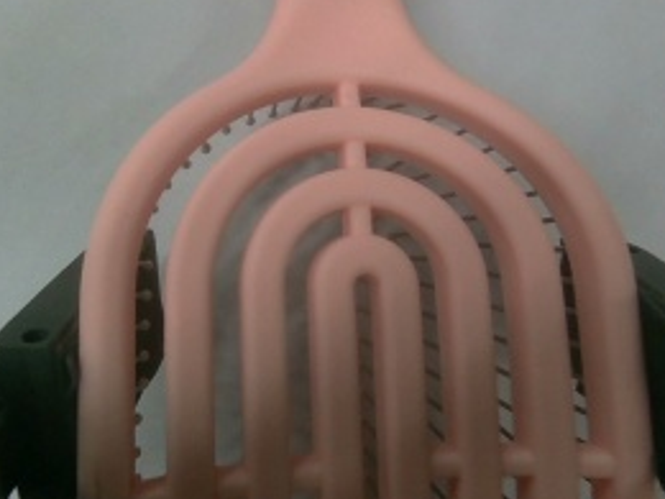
- Which is the far one, the point at (x=538, y=487) or the point at (x=640, y=239)?
- the point at (x=640, y=239)
- How far do you reckon the point at (x=594, y=246) is from the point at (x=494, y=295)?
- 0.014 meters
- what depth is the point at (x=103, y=420) at
- 0.065 meters
- depth of the point at (x=584, y=75)
- 0.111 meters
